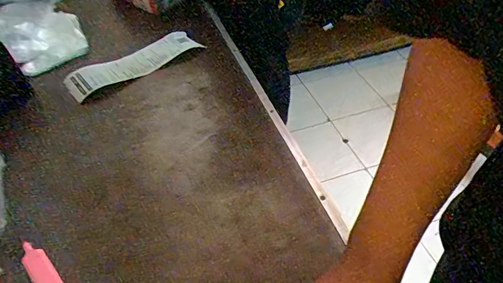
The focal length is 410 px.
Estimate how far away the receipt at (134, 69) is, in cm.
73.7
